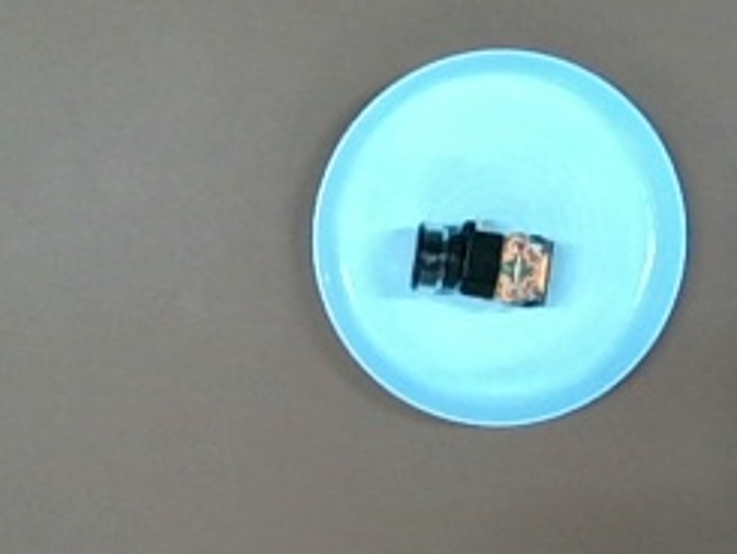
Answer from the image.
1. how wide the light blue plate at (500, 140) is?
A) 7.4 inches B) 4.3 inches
A) 7.4 inches
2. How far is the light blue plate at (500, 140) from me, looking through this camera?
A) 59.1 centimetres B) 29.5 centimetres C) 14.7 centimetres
A) 59.1 centimetres
